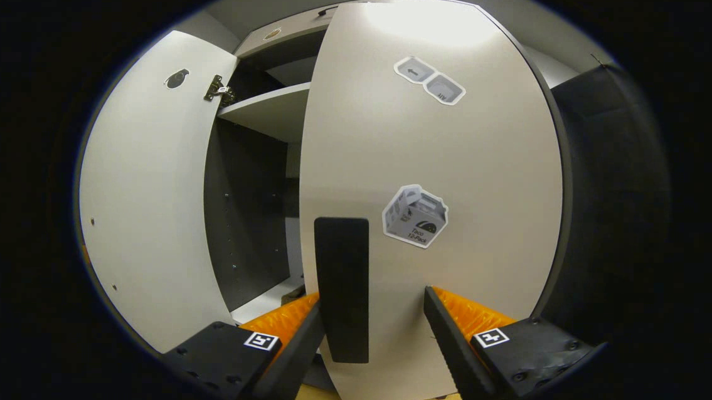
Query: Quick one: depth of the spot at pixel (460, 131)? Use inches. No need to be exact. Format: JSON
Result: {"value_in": 5}
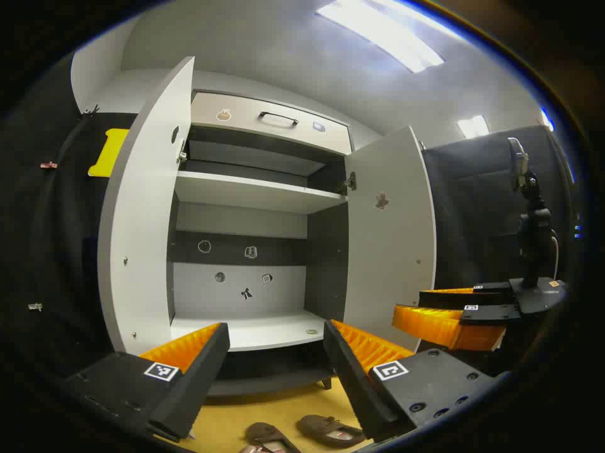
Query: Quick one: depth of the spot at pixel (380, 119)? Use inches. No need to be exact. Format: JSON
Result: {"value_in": 94}
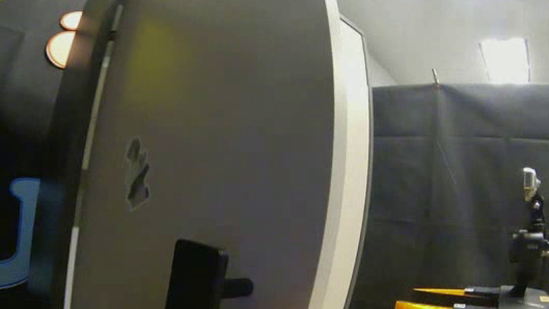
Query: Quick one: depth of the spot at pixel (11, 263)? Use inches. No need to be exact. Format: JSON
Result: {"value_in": 21}
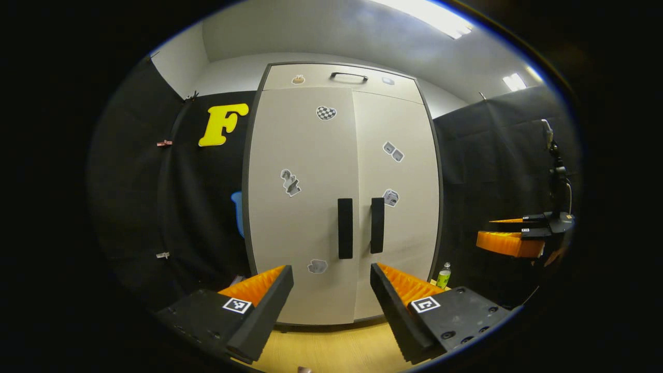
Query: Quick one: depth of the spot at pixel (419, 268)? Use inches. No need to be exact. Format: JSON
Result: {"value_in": 16}
